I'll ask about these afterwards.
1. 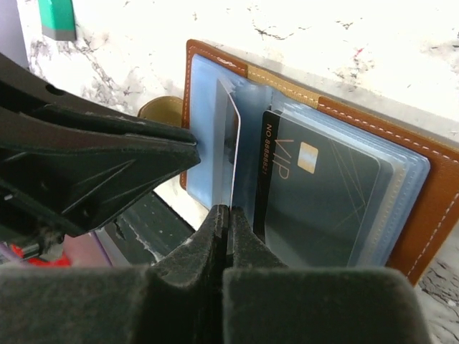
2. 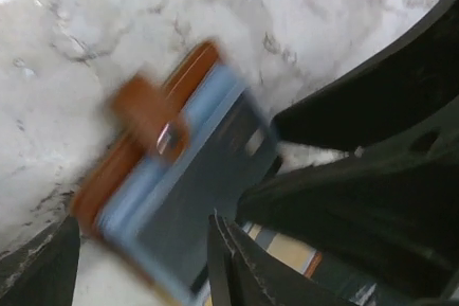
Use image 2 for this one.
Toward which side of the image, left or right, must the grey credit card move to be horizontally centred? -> right
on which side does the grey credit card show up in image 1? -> right
